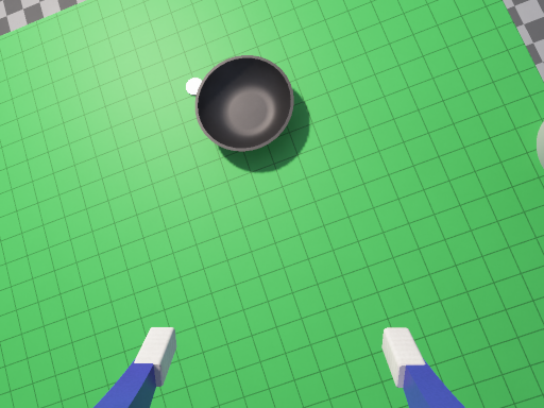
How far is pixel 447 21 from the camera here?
42.1 centimetres

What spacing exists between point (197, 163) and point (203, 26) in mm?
154

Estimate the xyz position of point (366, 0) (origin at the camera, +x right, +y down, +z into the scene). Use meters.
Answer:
(0.099, -0.214, 0.435)

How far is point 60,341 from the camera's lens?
423 millimetres

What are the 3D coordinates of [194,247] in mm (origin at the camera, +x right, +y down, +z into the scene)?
(-78, 44, 420)

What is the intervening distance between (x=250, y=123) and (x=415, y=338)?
263 mm

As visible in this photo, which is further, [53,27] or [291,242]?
[53,27]

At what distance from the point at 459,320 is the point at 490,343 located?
32 mm

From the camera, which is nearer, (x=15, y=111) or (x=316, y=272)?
(x=316, y=272)

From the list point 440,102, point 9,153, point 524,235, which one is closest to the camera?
point 524,235

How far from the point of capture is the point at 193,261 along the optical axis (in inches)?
16.44

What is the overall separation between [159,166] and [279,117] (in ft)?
0.45

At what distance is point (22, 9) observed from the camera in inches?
52.01

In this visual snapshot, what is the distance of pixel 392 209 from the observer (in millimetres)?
401

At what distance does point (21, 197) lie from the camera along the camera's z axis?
1.481 feet

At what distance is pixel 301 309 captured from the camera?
15.67 inches

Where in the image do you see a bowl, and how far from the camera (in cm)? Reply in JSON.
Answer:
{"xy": [243, 103], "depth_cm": 43.1}

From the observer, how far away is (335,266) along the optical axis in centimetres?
40.0

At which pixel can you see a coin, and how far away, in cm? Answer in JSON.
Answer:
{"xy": [192, 86], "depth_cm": 44.3}
